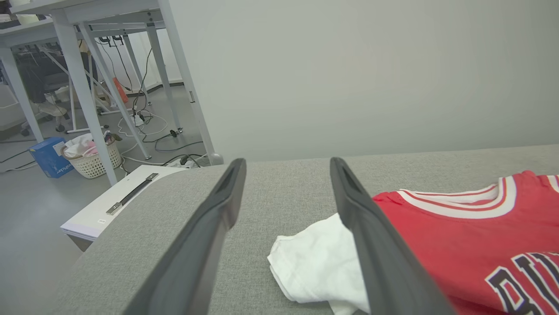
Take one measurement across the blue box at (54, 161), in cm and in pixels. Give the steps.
True span: about 21.0 cm
Endpoints: (44, 140), (61, 175)
Apparent span = sqrt((61 - 44)^2 + (175 - 140)^2) = 39 px
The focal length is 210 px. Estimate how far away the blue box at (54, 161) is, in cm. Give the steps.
Distance from the camera = focal length * true span / apparent span = 210 * 21.0 / 39 = 113.1 cm
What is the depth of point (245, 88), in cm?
57.7
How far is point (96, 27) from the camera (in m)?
0.979
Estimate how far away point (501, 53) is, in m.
0.454
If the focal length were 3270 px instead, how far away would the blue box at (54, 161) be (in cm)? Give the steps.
Distance from the camera = focal length * true span / apparent span = 3270 * 21.0 / 39 = 1760.8 cm
